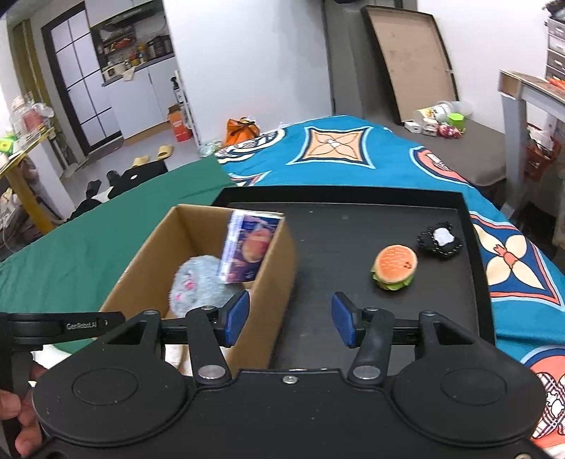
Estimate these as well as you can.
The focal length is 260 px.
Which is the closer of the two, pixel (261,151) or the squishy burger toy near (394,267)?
squishy burger toy near (394,267)

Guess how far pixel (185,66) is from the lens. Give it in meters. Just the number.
1.133

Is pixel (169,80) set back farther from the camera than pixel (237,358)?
Yes

